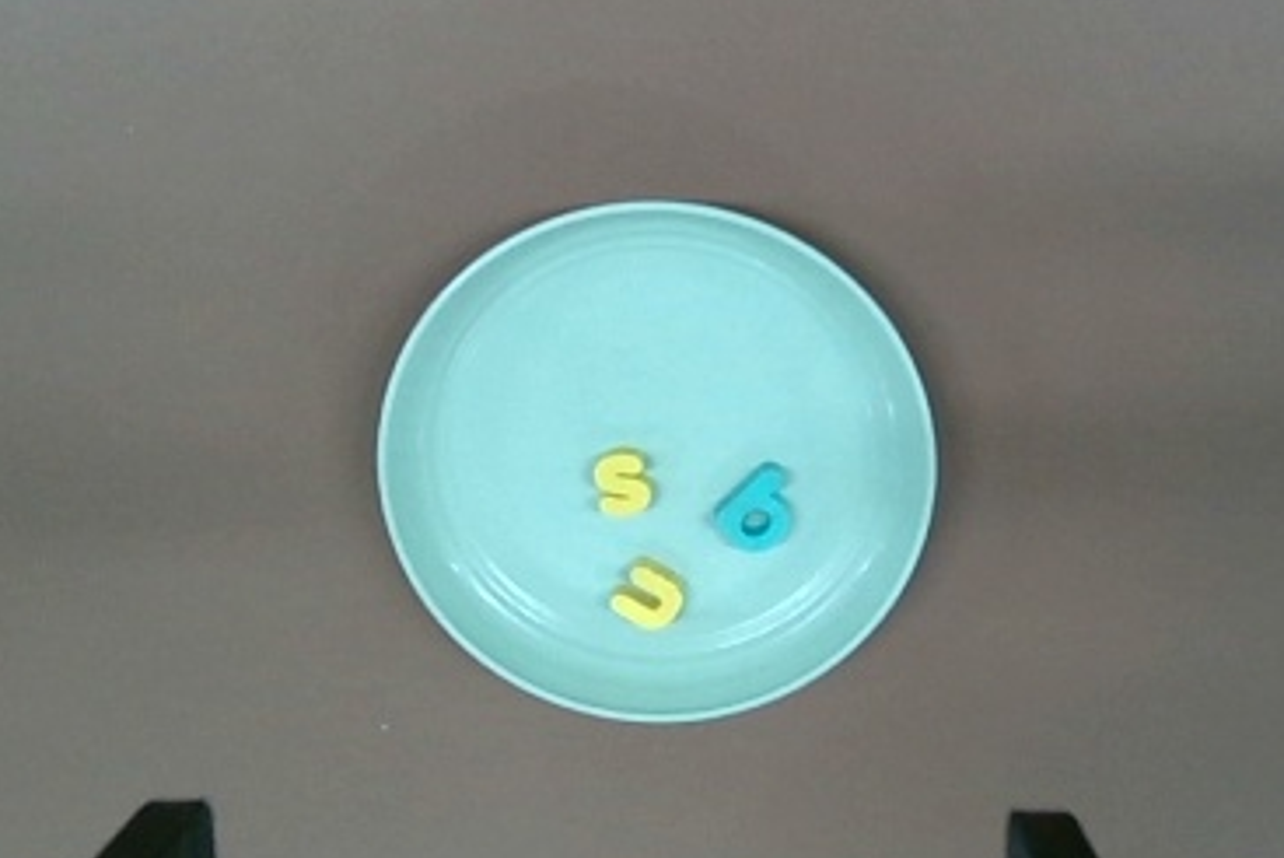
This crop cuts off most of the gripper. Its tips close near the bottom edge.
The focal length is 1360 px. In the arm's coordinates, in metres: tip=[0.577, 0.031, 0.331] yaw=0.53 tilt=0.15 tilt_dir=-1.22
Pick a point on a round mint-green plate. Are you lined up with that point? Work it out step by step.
Round mint-green plate: pixel (683, 334)
Spot straight below the gripper: (696, 275)
Error right in the picture ≈ -0.005 m
Error up in the picture ≈ -0.023 m
Picture right, in the arm's axes = (cos(yaw), sin(yaw)) = (cos(0.53), sin(0.53)) = (0.863, 0.506)
Picture up, in the arm's axes = (-sin(yaw), cos(yaw)) = (-0.506, 0.863)
Move = error right * picture right + error up * picture up = -0.005 * (0.863, 0.506) + (-0.023) * (-0.506, 0.863) = (0.007, -0.022) m
Target = tip + move = (0.577, 0.031) + (0.007, -0.022) = (0.584, 0.009) m
Distance to move = sqrt(0.007^2 + (-0.022)^2) = 0.023 m
Lined up (within 0.02 m)? 0.023 >= 0.02, so no
